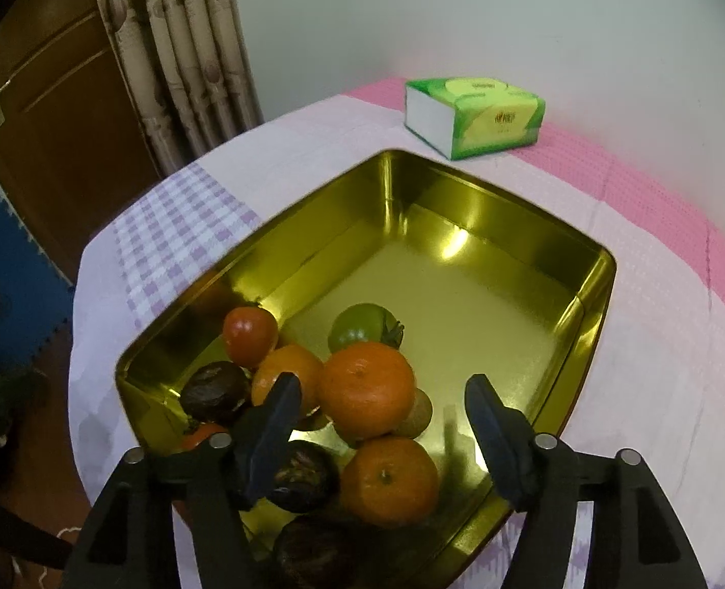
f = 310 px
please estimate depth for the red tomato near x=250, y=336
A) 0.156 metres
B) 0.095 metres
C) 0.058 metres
A
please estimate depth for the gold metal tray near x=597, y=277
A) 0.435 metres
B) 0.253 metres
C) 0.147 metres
C
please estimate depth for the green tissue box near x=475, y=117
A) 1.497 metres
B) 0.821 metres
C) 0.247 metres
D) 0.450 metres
C
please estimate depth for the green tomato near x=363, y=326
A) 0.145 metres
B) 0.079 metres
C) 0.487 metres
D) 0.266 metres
A
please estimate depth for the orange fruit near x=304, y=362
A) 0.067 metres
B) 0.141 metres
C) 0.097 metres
B
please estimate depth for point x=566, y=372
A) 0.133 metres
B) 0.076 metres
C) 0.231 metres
A
